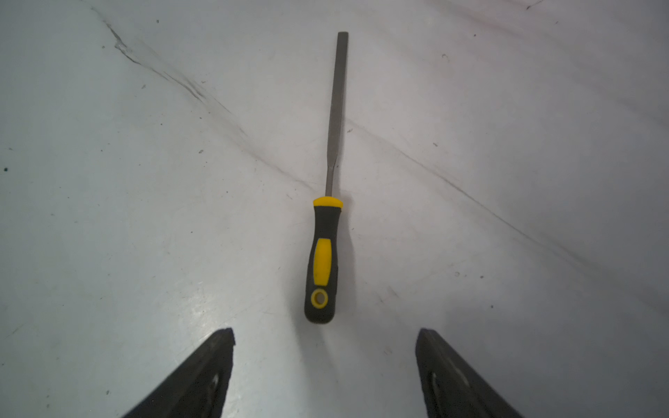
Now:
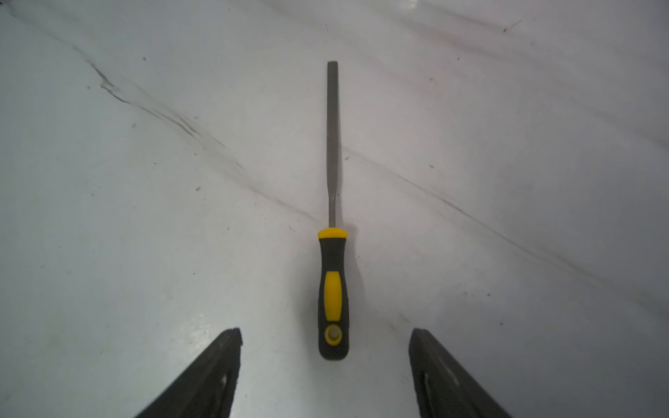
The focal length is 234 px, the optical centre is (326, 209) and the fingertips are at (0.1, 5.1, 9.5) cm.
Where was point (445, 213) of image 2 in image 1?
[444, 192]
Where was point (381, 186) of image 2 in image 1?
[382, 160]
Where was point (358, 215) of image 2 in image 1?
[355, 187]
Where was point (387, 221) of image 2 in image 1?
[385, 195]
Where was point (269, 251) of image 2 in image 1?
[264, 216]
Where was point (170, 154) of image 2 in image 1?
[176, 116]
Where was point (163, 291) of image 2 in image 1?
[161, 247]
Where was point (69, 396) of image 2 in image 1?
[68, 335]
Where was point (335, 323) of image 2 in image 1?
[322, 287]
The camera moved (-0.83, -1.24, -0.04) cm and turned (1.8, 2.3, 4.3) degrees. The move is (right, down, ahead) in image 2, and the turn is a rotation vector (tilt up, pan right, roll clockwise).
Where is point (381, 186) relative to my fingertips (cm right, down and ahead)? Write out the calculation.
Match in image 1: (382, 160)
Lens distortion: small, but non-square pixels can throw off triangulation
Depth by eye ≈ 15.0 cm
Right of the camera = (x - centre x) × depth / focal length = (381 - 326) × 15.0 / 234 = 3.5 cm
Down from the camera = (y - centre y) × depth / focal length = (186 - 209) × 15.0 / 234 = -1.5 cm
Offset = (right, down, depth) - fingertips = (3.5, -1.5, 15.0) - (0.1, 5.1, 9.5) = (3.4, -6.6, 5.5) cm
Would closing now pinch that exact spot? no
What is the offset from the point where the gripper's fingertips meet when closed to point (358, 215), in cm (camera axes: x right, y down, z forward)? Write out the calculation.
Match in image 1: (355, 187)
Lens distortion: small, but non-square pixels can throw off triangulation
Depth by eye ≈ 14.6 cm
Right of the camera = (x - centre x) × depth / focal length = (358 - 326) × 14.6 / 234 = 2.0 cm
Down from the camera = (y - centre y) × depth / focal length = (215 - 209) × 14.6 / 234 = 0.4 cm
Offset = (right, down, depth) - fingertips = (2.0, 0.4, 14.6) - (0.1, 5.1, 9.5) = (1.9, -4.7, 5.1) cm
Would closing now pinch that exact spot? no
